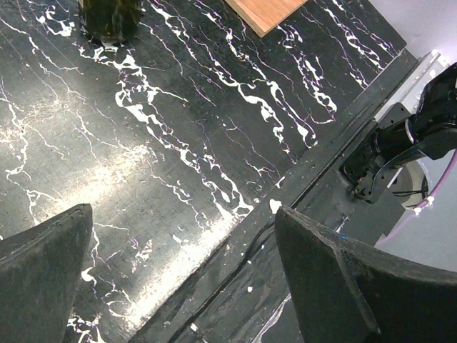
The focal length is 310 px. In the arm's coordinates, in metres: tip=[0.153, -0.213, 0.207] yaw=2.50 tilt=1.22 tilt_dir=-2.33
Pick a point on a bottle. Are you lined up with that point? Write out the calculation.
Bottle: pixel (109, 17)
Spot straight below the gripper: (126, 247)
Offset right in the image ≈ -0.042 m
Offset up in the image ≈ 0.256 m
Image right, in the arm's axes = (cos(yaw), sin(yaw)) = (cos(2.50), sin(2.50)) = (-0.801, 0.598)
Image up, in the arm's axes = (-sin(yaw), cos(yaw)) = (-0.598, -0.801)
Move = offset right × image right + offset up × image up = -0.042 × (-0.801, 0.598) + 0.256 × (-0.598, -0.801) = (-0.119, -0.230) m
New position = tip + move = (0.153, -0.213) + (-0.119, -0.230) = (0.034, -0.443) m
Distance to move = √((-0.119)² + (-0.230)²) = 0.259 m
Lined up (within 0.02 m)? 0.259 ≥ 0.02, so no
